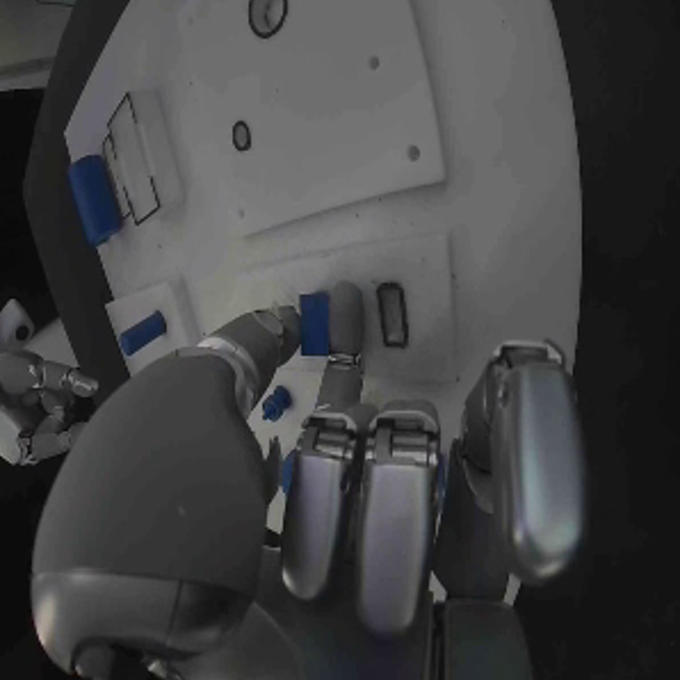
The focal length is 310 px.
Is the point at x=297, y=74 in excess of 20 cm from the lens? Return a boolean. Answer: false
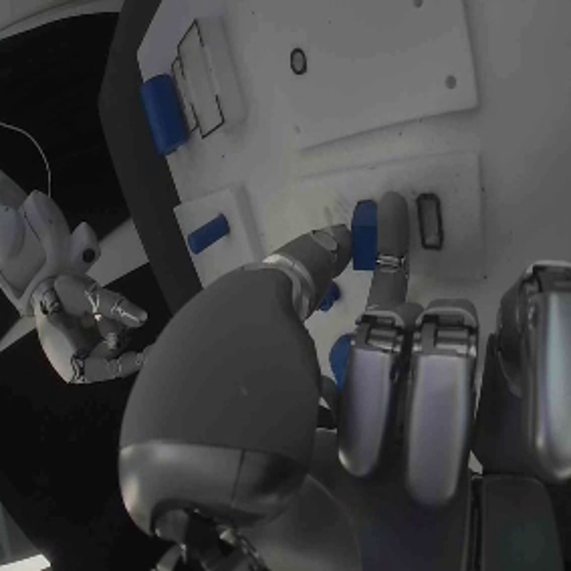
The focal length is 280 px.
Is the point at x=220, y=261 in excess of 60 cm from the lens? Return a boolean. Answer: false
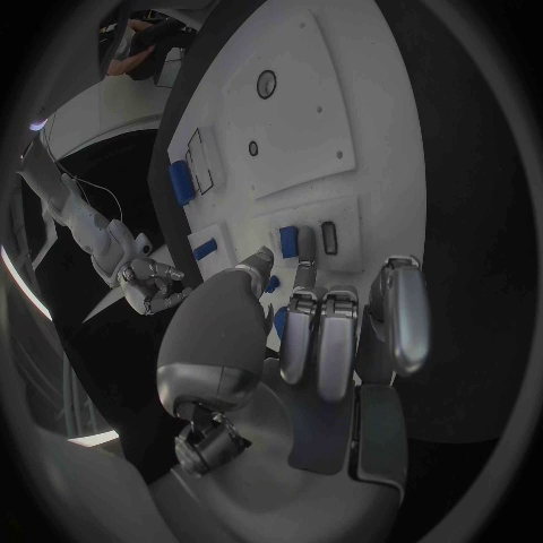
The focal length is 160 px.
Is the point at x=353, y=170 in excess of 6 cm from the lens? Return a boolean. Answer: true
